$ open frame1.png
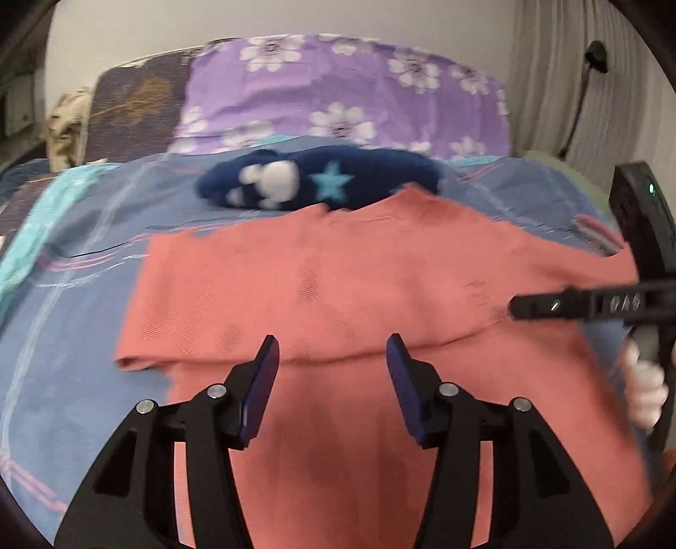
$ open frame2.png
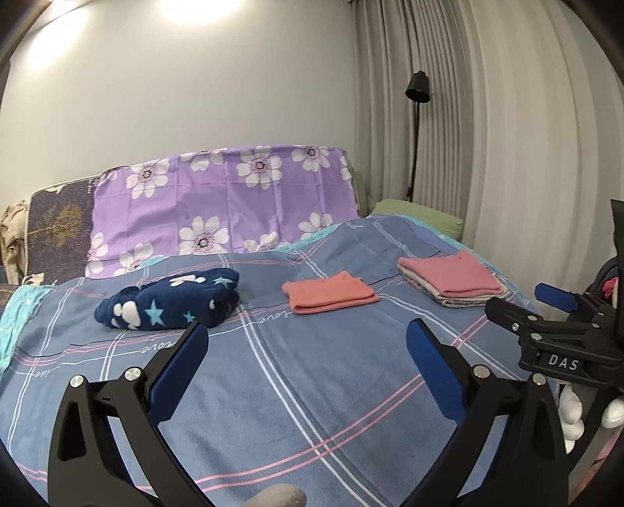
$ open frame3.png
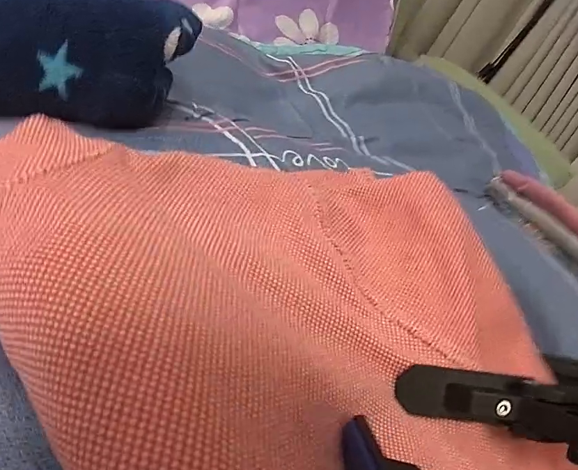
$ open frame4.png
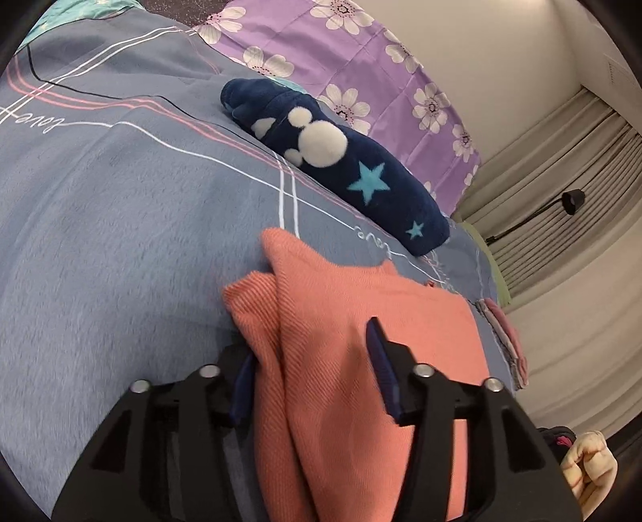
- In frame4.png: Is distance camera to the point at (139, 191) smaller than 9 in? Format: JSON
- {"answer": true}
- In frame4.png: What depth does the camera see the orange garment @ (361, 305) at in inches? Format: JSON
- {"answer_in": 5.8}
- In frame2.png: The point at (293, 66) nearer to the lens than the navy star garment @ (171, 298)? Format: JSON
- {"answer": false}
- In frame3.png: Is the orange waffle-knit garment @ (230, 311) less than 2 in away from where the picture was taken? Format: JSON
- {"answer": false}
